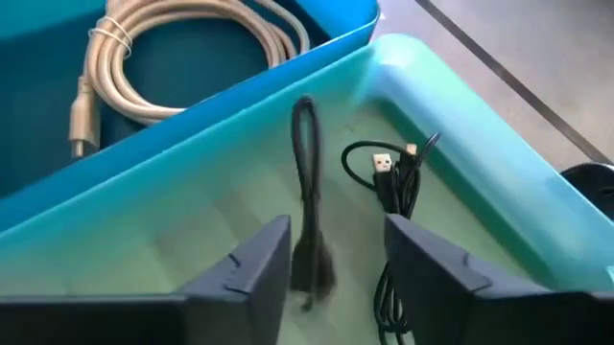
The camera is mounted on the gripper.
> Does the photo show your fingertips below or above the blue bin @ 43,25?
below
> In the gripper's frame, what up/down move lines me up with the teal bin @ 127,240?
46 millimeters down
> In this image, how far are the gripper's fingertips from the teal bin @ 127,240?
around 144 millimeters
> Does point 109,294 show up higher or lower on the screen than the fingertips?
lower
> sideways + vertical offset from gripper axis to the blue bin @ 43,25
217 millimeters to the left; 78 millimeters up
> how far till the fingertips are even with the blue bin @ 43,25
around 163 millimeters
